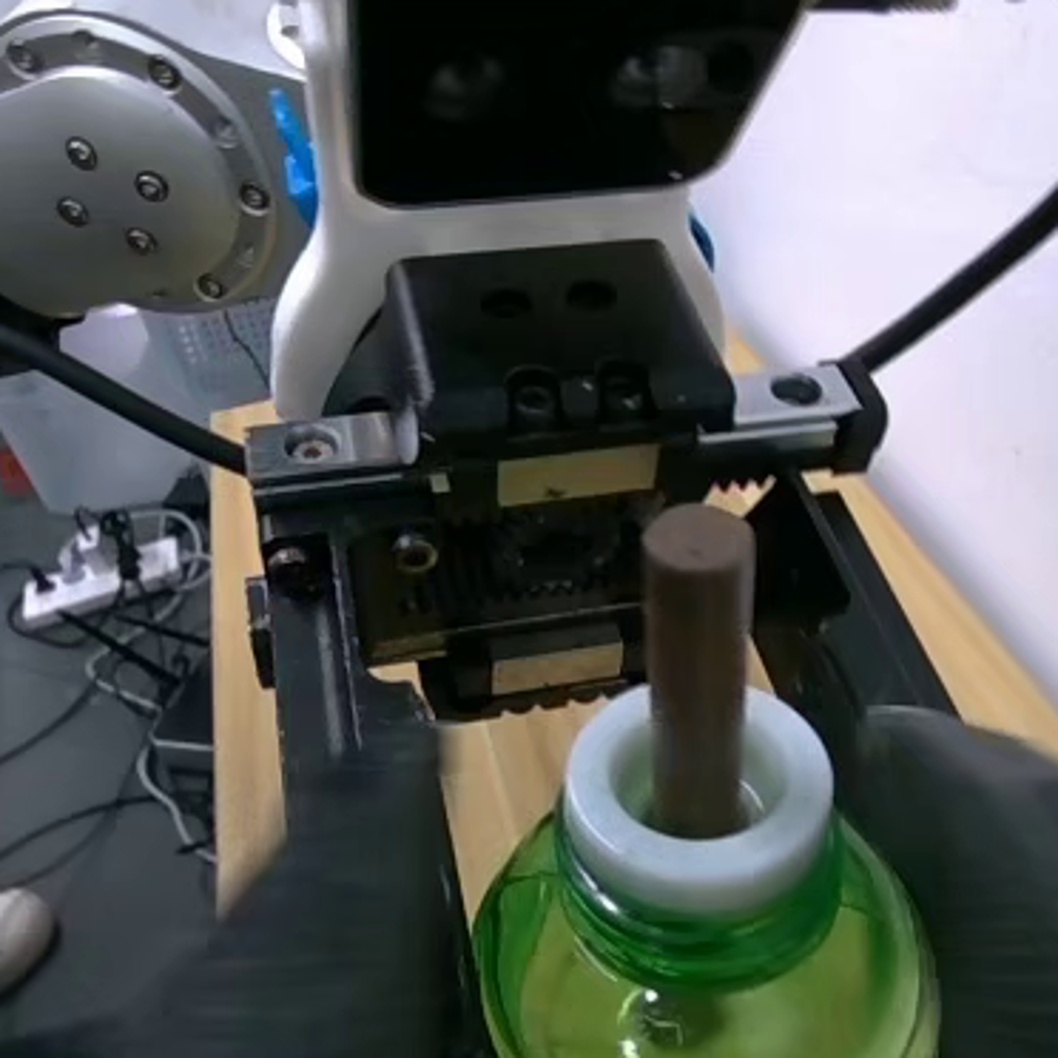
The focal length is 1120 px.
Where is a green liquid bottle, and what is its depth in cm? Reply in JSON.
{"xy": [715, 1008], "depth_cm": 8.9}
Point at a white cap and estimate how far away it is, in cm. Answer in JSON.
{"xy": [738, 871], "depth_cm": 7.5}
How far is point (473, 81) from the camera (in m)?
0.11
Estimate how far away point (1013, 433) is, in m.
0.44
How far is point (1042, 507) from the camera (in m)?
0.44
